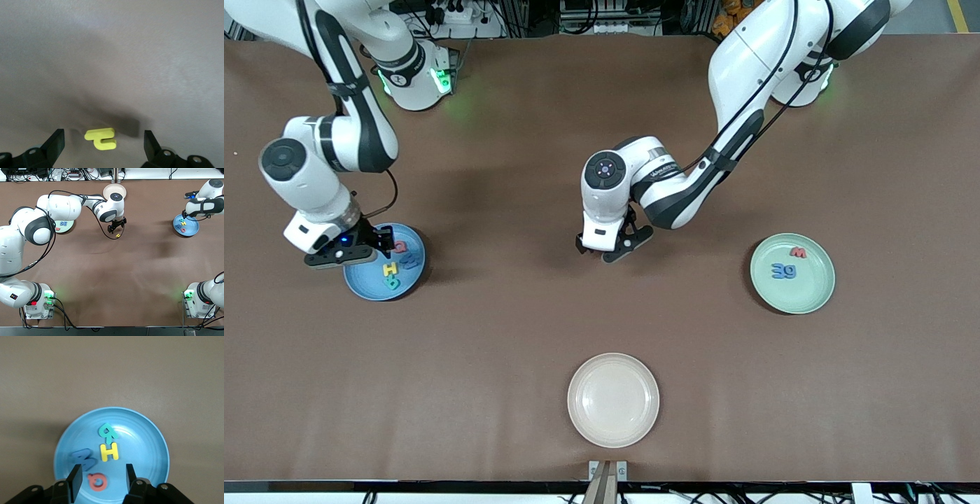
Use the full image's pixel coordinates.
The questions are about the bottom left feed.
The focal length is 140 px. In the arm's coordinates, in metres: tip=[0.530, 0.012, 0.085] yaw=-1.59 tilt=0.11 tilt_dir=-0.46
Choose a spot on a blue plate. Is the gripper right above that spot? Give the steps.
Blue plate: pixel (147, 444)
Spot straight below the gripper: (104, 453)
Offset right in the image ≈ 0.079 m
Offset up in the image ≈ 0.014 m
Image right, in the arm's axes = (cos(yaw), sin(yaw)) = (cos(-1.59), sin(-1.59)) = (-0.019, -1.000)
Image up, in the arm's axes = (-sin(yaw), cos(yaw)) = (1.000, -0.019)
Move = offset right × image right + offset up × image up = 0.079 × (-0.019, -1.000) + 0.014 × (1.000, -0.019) = (0.012, -0.079) m
Goal = tip + move = (0.530, 0.012) + (0.012, -0.079) = (0.542, -0.067) m
Distance to move = √(0.012² + (-0.079)²) = 0.080 m
Lined up (within 0.02 m)? 0.080 ≥ 0.02, so no
